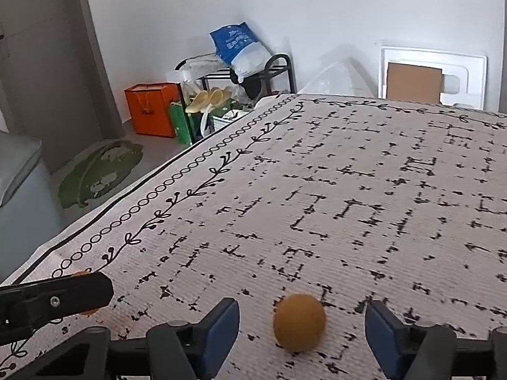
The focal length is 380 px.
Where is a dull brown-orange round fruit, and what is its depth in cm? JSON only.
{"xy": [299, 323], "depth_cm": 17.1}
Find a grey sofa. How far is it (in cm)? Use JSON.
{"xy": [9, 232], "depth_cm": 117.9}
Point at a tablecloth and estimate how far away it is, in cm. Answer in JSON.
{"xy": [442, 205], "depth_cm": 25.2}
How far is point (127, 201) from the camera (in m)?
0.311
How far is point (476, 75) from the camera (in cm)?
137.9
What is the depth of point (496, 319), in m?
0.173
